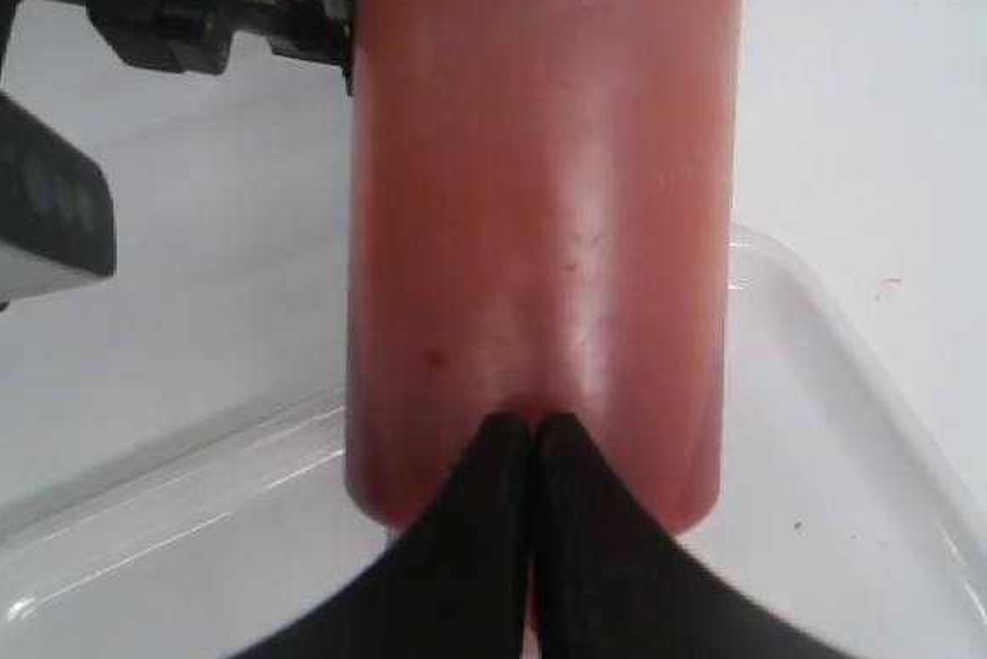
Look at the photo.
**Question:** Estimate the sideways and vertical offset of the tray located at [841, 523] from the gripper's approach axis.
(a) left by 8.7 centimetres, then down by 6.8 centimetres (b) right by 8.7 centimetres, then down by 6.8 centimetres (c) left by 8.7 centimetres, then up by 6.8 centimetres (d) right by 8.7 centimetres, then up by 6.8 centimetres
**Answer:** b

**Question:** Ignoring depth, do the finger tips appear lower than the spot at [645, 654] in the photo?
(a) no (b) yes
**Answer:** a

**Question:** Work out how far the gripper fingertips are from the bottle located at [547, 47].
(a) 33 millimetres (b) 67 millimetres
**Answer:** b

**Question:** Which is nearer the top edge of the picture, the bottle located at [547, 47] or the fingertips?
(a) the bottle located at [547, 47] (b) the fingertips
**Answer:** a

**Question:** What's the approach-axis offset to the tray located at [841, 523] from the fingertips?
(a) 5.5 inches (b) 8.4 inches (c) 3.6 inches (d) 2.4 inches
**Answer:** c

